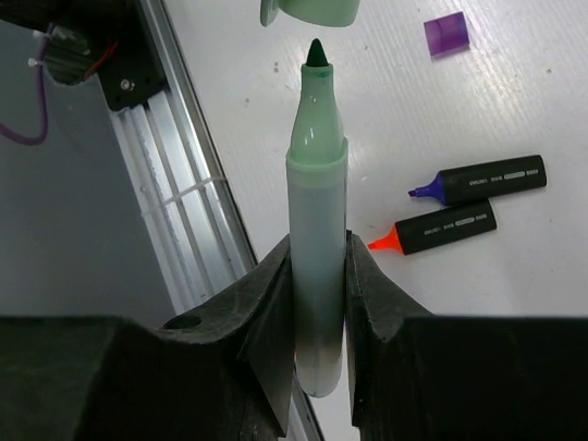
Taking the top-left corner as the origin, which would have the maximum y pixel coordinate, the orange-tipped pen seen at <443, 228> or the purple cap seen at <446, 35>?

The orange-tipped pen.

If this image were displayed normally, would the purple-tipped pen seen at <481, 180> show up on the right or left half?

Right.

